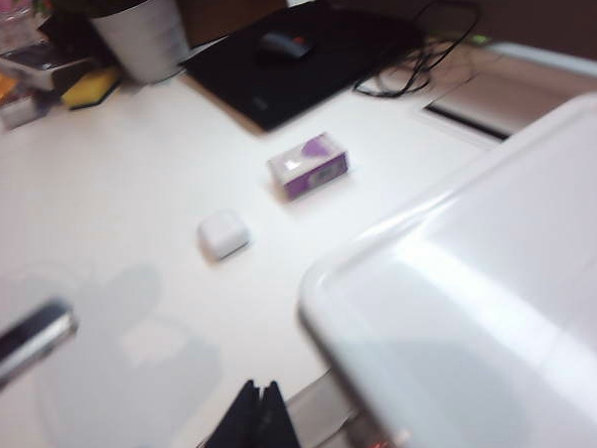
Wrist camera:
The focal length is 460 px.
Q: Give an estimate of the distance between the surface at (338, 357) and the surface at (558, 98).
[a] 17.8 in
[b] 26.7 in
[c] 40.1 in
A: a
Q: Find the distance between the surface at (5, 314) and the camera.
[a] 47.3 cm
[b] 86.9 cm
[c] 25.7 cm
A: a
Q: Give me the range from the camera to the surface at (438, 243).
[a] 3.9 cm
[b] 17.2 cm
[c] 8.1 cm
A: b
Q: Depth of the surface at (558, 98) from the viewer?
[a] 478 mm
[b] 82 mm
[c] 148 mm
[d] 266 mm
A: a
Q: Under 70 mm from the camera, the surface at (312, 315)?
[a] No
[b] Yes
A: a
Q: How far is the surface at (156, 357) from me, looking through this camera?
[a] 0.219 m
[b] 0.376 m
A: b
